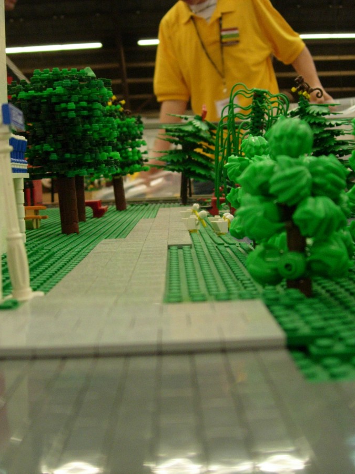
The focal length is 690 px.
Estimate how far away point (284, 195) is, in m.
0.249
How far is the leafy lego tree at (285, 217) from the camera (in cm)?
27.0
